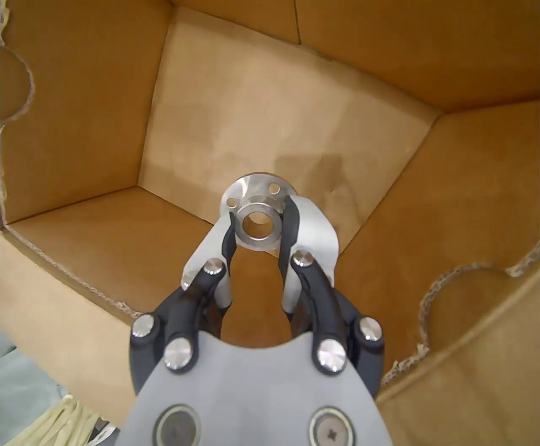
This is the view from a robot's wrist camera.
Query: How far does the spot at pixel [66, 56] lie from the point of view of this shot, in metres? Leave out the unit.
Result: 0.137
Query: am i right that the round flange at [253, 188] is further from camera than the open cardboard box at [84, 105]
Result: no
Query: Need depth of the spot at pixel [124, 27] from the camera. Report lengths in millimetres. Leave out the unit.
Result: 165
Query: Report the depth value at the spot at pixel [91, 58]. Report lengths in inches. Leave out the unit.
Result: 6.1
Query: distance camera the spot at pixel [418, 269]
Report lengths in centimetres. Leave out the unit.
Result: 12.4
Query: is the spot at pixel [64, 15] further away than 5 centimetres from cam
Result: yes
